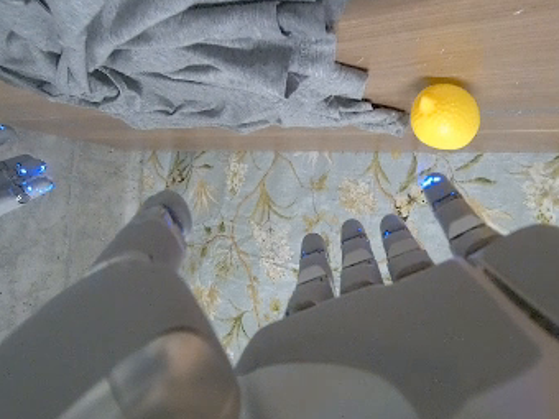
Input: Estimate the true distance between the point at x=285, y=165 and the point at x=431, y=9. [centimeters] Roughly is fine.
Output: 66 centimeters
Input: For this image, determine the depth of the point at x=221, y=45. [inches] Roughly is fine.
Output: 11 inches
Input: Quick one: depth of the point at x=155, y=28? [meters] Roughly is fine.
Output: 0.25 meters
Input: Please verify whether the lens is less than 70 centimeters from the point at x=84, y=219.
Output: no
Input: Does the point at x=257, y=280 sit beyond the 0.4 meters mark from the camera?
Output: yes
